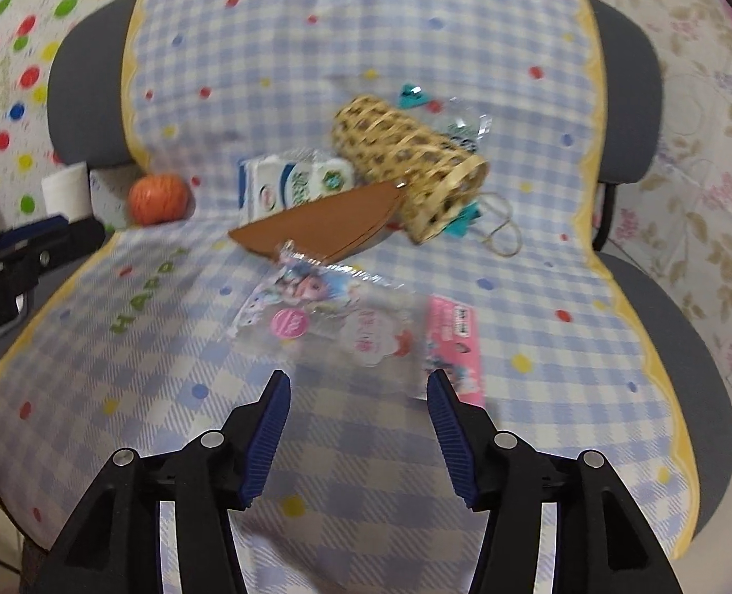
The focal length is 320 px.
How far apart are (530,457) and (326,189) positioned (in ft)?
0.913

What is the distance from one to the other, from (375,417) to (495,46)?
0.359 metres

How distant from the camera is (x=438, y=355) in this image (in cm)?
17.9

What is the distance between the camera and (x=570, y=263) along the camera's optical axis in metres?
0.287

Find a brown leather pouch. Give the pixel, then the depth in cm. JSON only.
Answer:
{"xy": [322, 227], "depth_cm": 22.9}

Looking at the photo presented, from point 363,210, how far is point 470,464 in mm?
193

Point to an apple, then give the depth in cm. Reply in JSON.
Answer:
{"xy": [158, 199], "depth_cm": 29.8}

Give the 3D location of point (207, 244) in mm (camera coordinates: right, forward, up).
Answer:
(-146, 264, 49)

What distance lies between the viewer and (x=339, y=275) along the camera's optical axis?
224mm

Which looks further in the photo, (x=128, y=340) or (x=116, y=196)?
(x=116, y=196)

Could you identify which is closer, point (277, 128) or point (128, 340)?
point (128, 340)

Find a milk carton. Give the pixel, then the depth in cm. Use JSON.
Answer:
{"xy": [292, 180], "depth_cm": 26.2}

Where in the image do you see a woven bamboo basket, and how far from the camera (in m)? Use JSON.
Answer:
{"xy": [405, 160], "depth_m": 0.225}

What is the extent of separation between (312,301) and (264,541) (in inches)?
5.44

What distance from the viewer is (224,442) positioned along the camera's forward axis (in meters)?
0.070

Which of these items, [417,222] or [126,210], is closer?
[417,222]

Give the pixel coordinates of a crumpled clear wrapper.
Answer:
(462, 127)

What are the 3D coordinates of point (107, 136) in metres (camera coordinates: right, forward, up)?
(-0.334, 0.266, 0.210)

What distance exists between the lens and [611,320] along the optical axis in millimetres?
219

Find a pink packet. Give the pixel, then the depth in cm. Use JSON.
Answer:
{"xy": [456, 339], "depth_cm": 19.1}

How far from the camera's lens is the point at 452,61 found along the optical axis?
0.249 meters

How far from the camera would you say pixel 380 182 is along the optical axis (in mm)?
230

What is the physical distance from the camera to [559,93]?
0.246m
